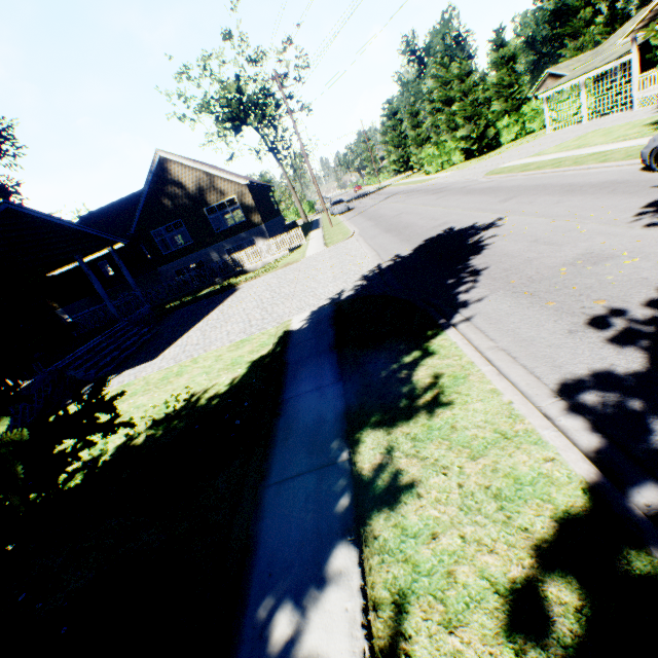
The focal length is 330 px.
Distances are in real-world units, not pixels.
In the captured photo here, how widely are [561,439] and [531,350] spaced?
1.77 m

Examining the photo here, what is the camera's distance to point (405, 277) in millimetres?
9320

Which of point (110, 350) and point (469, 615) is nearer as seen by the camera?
point (469, 615)

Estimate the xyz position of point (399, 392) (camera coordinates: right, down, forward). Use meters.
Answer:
(0.99, 0.89, 4.64)

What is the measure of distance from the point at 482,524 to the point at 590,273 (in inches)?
205

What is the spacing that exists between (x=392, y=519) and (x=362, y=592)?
62 cm

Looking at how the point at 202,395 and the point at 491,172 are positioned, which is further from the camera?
the point at 491,172

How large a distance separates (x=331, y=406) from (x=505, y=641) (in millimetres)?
3191

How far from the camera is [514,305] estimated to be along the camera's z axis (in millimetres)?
5777

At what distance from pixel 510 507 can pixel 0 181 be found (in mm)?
46309

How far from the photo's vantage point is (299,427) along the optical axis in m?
4.79

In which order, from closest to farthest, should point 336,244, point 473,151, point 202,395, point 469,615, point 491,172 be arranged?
point 469,615 < point 202,395 < point 336,244 < point 491,172 < point 473,151

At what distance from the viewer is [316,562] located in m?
2.93

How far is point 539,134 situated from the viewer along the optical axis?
35.1 meters

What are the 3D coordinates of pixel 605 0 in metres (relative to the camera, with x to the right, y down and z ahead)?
(51.21, -60.94, 61.03)

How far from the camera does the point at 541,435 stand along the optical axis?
3209 millimetres

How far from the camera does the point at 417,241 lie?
41.4 ft

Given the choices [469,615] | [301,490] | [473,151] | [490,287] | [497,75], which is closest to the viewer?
[469,615]

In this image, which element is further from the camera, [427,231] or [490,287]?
[427,231]

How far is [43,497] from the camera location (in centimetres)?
286

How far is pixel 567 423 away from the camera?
336cm

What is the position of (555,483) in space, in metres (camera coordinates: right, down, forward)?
(1.90, 1.30, 2.76)

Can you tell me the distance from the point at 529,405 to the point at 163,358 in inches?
434
